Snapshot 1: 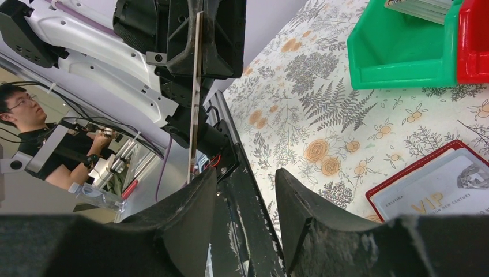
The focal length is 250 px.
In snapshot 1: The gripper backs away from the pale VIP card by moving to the left.
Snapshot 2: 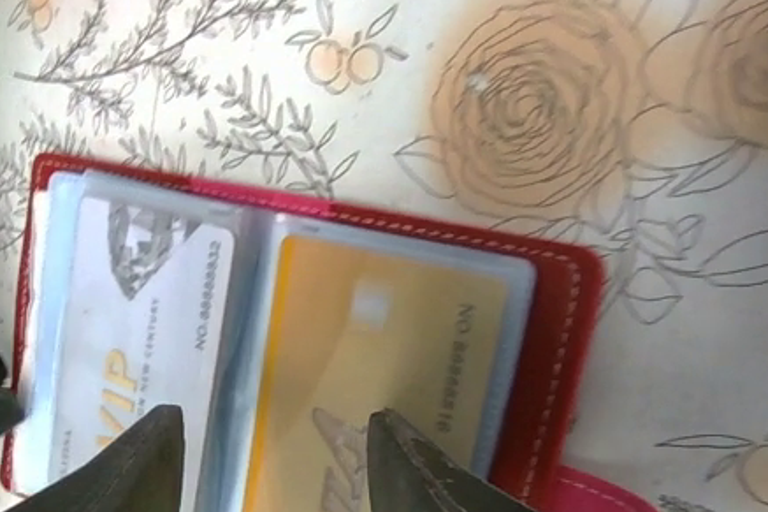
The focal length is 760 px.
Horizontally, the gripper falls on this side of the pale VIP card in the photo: right
